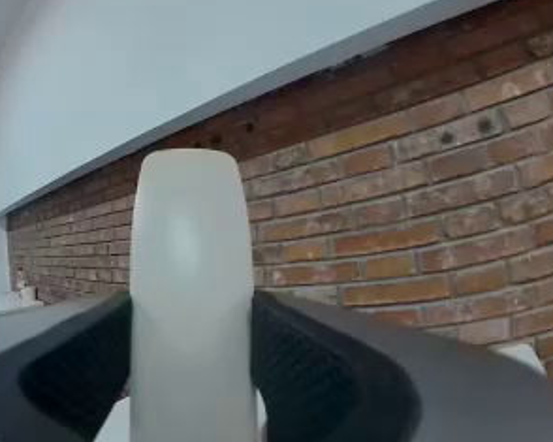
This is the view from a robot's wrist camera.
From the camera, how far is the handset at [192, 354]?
roughly 100 mm
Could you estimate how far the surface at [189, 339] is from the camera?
roughly 101 mm
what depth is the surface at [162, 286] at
roughly 102 mm
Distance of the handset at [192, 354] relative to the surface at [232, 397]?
roughly 22 mm
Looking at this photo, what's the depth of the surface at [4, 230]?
roughly 1898 mm
